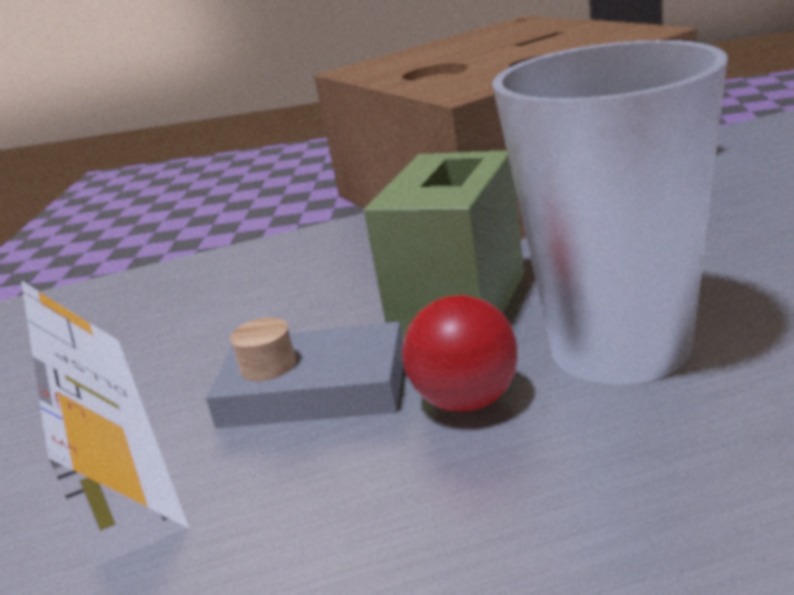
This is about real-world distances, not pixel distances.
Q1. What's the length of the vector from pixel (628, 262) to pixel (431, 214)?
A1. 8 cm

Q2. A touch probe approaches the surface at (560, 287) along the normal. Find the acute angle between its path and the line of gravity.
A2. 84 deg

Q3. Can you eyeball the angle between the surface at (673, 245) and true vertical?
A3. 6 deg

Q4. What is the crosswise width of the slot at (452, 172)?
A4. 2 cm

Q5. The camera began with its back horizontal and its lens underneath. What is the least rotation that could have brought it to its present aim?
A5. 64 deg

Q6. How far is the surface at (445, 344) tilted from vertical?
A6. 39 deg

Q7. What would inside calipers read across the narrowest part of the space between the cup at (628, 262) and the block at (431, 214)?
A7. 2 cm

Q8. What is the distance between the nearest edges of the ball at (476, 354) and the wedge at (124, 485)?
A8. 9 cm

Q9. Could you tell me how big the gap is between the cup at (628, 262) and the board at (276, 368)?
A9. 6 cm

